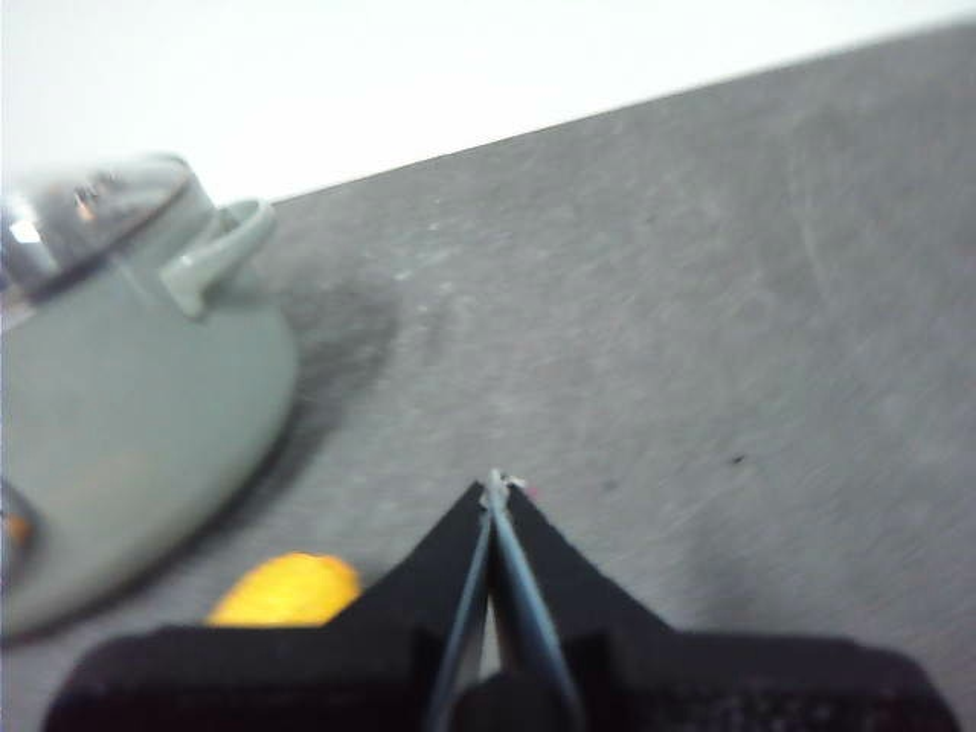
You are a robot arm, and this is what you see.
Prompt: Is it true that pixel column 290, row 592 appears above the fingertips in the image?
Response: No.

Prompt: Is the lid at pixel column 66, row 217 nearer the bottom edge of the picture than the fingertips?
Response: No.

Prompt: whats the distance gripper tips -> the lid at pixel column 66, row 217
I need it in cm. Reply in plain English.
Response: 38.7 cm.

